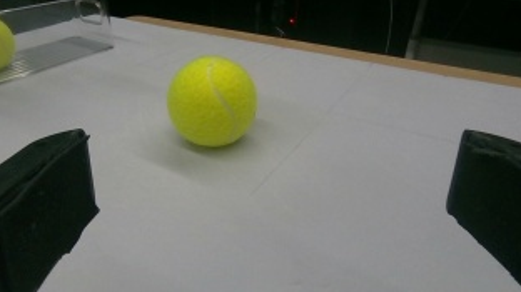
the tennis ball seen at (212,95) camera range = 23.8 centimetres.
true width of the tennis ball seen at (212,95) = 6.2 centimetres.
